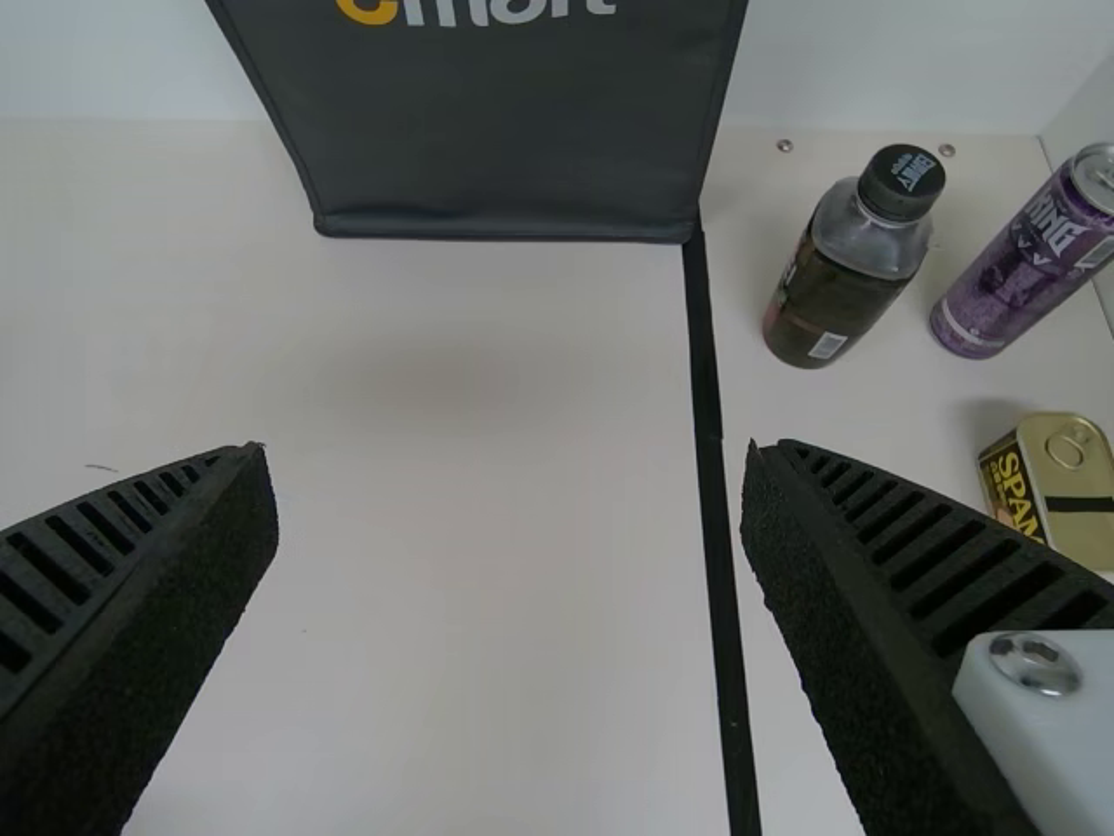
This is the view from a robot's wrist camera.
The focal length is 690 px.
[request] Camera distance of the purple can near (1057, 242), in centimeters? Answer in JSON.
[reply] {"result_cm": 39.3}
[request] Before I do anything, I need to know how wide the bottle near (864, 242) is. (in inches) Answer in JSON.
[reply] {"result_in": 2.6}
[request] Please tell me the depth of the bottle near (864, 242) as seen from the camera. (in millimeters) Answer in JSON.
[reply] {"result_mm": 382}
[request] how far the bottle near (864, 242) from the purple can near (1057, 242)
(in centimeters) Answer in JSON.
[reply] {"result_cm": 11.9}
